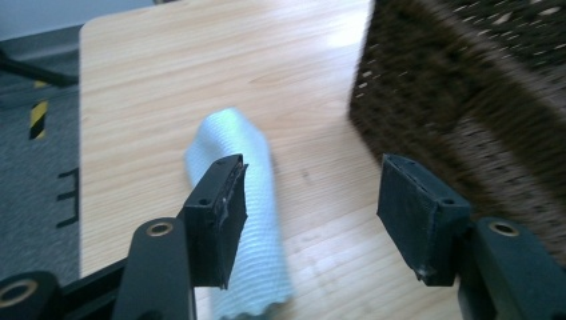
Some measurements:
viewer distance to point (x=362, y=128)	24.0 centimeters
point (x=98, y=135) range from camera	25.2 centimeters
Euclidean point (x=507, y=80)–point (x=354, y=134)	14.1 centimeters
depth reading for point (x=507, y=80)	11.4 centimeters
